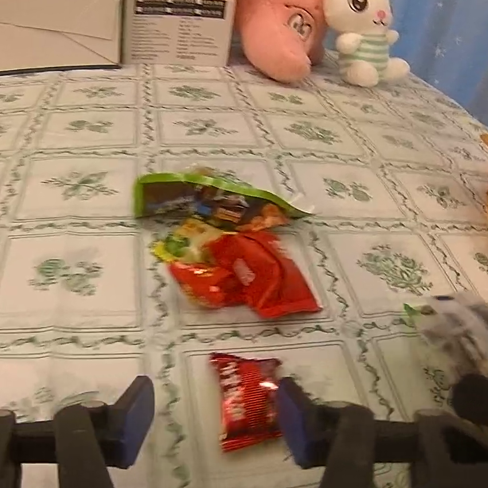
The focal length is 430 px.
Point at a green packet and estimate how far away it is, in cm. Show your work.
Pixel: (229, 205)
Edge pixels: (134, 189), (308, 215)
Span in pixels = sqrt((308 - 134)**2 + (215 - 189)**2) = 176 px
Real span ~ 10.4 cm
Distance = focal length * real span / span in pixels = 430 * 10.4 / 176 = 25.4 cm
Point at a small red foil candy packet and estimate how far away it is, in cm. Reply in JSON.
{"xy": [249, 381], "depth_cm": 17.7}
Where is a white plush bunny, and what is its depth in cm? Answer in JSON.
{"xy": [357, 3], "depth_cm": 43.8}
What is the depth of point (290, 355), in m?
0.207
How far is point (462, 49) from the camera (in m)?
0.690
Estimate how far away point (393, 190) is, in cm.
33.2
